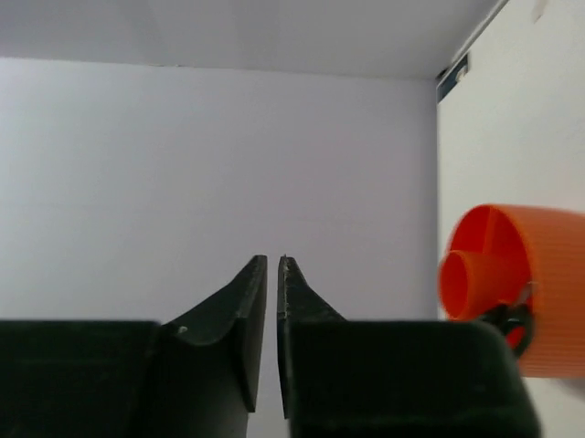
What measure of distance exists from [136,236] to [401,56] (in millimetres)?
591

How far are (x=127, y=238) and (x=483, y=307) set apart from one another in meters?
0.589

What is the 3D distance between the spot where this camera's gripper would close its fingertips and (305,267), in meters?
0.520

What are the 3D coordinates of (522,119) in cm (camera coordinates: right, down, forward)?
(28.0, -12.1, 42.0)

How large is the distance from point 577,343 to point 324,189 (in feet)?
1.558

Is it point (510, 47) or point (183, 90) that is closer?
point (510, 47)

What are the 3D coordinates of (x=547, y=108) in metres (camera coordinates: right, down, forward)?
(0.280, -0.122, 0.379)

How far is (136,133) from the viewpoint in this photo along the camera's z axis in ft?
2.277

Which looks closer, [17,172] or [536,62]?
[536,62]

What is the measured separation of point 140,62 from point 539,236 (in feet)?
2.376

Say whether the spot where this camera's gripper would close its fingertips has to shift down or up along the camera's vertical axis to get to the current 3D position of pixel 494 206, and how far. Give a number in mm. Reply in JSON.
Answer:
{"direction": "up", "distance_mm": 30}

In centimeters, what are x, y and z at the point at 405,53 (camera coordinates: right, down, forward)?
(21.6, -30.6, 64.3)

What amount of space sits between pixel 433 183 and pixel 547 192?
12.66 inches

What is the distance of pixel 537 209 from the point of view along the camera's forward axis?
0.980ft

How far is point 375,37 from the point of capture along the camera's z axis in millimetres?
608

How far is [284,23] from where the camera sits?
1.920 feet

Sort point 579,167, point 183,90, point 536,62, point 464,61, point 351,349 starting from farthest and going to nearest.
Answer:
1. point 183,90
2. point 464,61
3. point 536,62
4. point 579,167
5. point 351,349

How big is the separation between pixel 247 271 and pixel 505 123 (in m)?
0.465

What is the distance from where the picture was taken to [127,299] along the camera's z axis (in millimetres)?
644

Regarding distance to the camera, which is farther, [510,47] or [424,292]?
[424,292]

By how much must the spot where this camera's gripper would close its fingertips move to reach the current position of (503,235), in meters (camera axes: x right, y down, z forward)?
(0.197, -0.005, 0.164)

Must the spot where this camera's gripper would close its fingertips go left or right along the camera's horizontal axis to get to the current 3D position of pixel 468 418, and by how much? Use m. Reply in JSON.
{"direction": "right", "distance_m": 0.020}

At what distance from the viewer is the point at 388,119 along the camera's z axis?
0.711m

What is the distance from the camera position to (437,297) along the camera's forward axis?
25.83 inches

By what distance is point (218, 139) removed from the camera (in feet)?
2.289

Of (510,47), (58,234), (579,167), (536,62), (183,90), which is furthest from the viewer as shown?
(183,90)

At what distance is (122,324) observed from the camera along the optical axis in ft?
0.112
